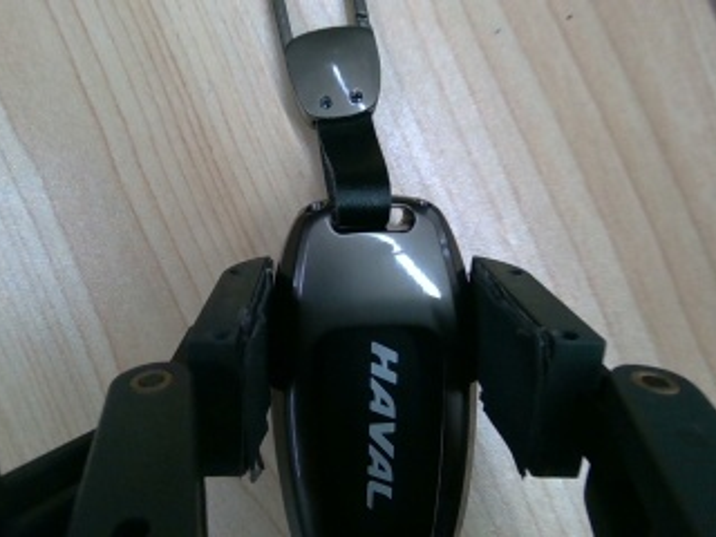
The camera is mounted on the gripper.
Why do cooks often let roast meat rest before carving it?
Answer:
Resting helps the meat keep more of its juices when it is cut.
From this vantage point, how far off is the glossy dark car key fob near [372, 336]? Answer in millimetres.
Answer:
82
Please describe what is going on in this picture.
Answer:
A black gripper has its two jaws on either side of a glossy dark key fob marked HAVAL. A short black strap joins the fob to a shiny metal clasp. Everything is seen against a light wood-grain surface.
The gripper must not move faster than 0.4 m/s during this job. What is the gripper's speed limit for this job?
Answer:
The gripper's speed limit is 0.4 m/s.
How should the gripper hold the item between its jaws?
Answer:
Gently but firmly, by its sides.
Let me check the distance from pixel [470, 101] to the glossy dark car key fob near [372, 336]. Answer in millimetres.
Answer:
68
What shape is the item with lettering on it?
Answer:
It is a long shape with rounded corners and gently curved sides.
Which is the closer of the two, pixel [685, 403] or pixel [470, 101]?
Answer:
pixel [685, 403]
